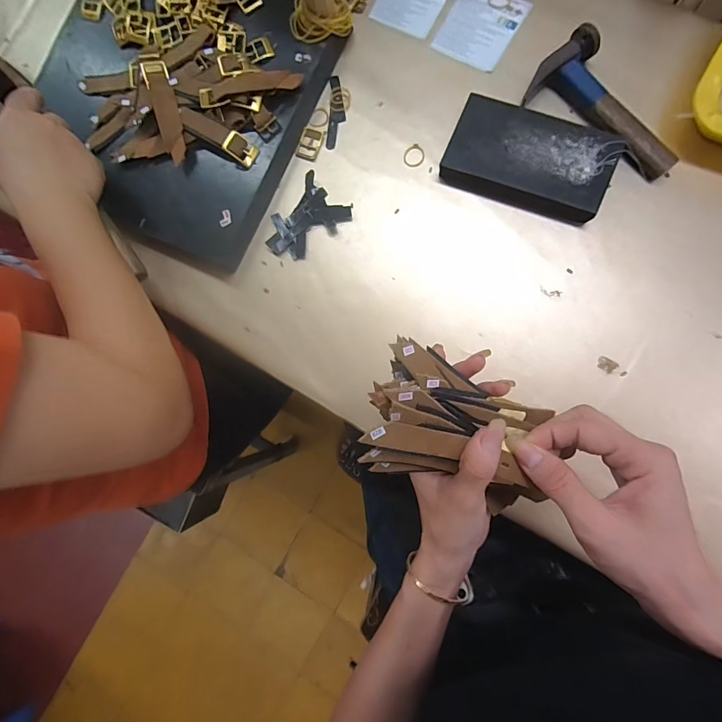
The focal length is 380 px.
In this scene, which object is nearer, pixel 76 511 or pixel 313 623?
pixel 76 511

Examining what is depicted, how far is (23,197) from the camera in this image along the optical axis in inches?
11.61

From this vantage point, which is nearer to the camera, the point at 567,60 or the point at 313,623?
the point at 567,60

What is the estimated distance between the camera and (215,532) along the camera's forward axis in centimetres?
107.4

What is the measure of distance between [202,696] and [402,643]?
1207 millimetres

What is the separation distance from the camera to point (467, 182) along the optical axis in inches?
15.07

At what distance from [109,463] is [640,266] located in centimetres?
49.5

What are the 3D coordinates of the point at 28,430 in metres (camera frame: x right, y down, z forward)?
(-0.212, 0.044, 0.240)

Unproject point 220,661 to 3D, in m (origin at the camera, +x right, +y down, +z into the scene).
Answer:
(-0.403, 0.862, 1.079)

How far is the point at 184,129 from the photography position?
384 mm

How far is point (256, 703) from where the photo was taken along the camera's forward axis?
1.017 m

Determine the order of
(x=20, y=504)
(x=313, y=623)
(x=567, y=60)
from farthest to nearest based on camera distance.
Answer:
(x=313, y=623) > (x=567, y=60) > (x=20, y=504)

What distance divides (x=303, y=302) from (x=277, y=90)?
0.217 meters

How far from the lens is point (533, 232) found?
1.223ft

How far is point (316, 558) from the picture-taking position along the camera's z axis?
3.474 feet

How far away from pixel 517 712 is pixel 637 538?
212mm

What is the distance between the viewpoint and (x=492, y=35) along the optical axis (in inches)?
15.43

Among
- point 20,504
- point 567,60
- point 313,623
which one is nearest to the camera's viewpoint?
point 20,504

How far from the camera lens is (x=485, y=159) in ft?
1.183

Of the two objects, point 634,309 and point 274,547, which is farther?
point 274,547

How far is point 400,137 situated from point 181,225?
250 millimetres

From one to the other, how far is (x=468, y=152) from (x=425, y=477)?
0.306 metres

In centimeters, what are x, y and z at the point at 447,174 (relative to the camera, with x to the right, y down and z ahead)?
(8.8, -19.0, 38.4)
